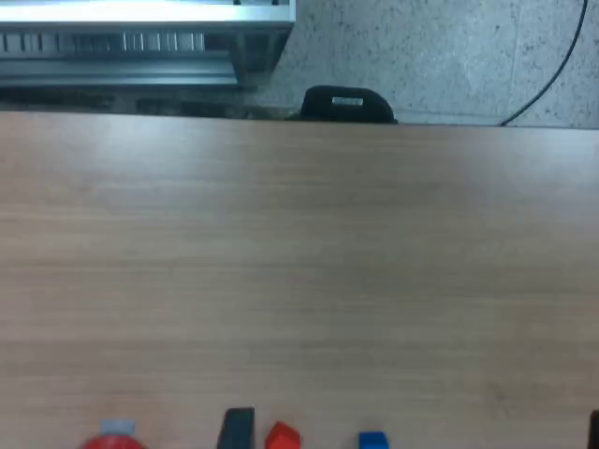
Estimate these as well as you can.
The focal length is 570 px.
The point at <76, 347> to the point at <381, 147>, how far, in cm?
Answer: approx. 34.2cm
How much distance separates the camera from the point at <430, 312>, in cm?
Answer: approx. 56.5cm
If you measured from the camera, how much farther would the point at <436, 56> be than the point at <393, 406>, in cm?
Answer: approx. 64.3cm
